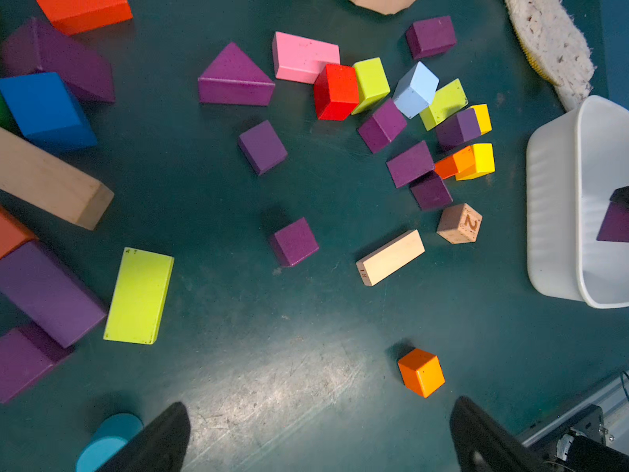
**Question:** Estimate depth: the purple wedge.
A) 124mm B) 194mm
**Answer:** B

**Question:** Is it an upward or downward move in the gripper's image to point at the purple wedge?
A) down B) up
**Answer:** B

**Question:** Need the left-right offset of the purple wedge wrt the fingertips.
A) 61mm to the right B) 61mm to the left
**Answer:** B

